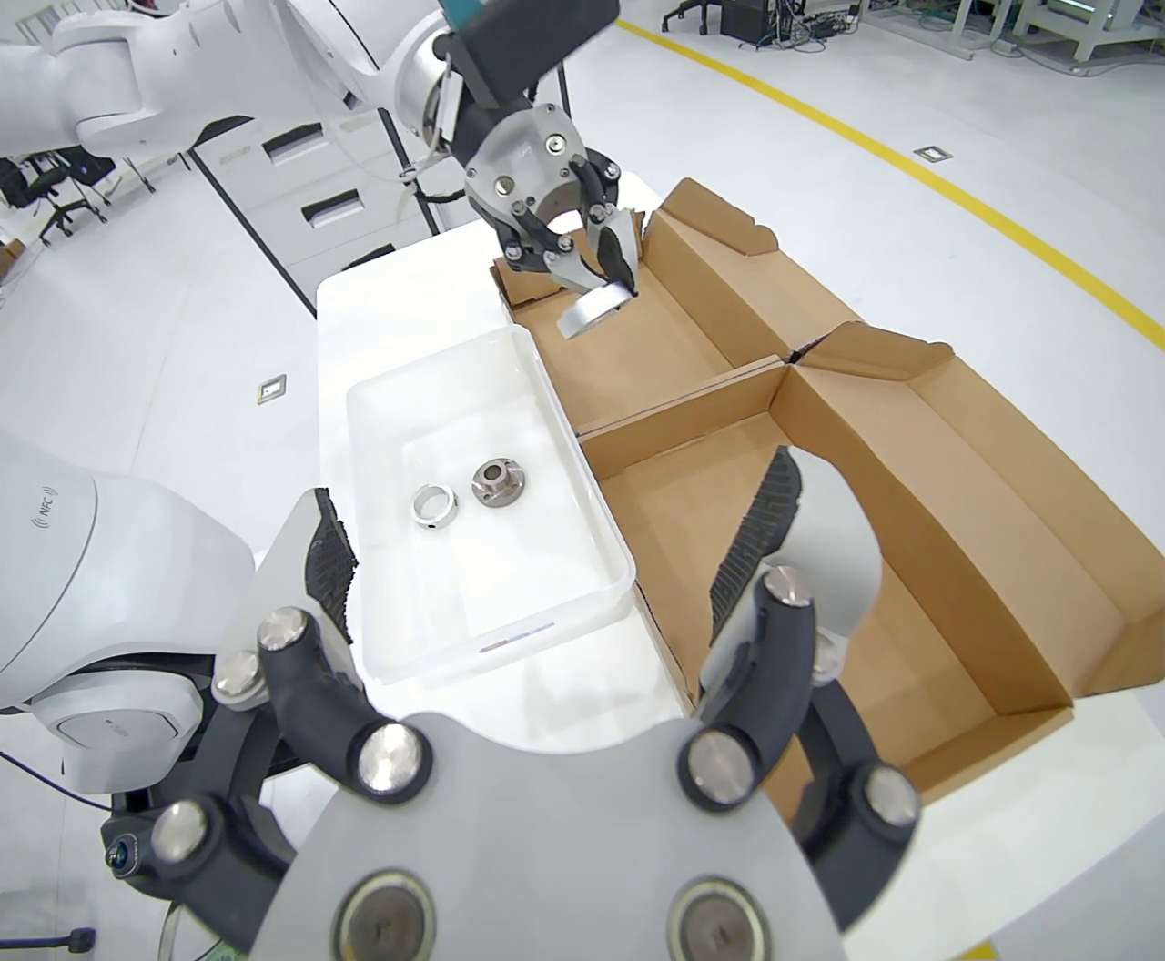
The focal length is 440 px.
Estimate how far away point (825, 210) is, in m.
1.693
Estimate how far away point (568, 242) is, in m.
0.266
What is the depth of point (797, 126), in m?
2.078
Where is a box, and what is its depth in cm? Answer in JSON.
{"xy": [1021, 599], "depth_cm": 26.9}
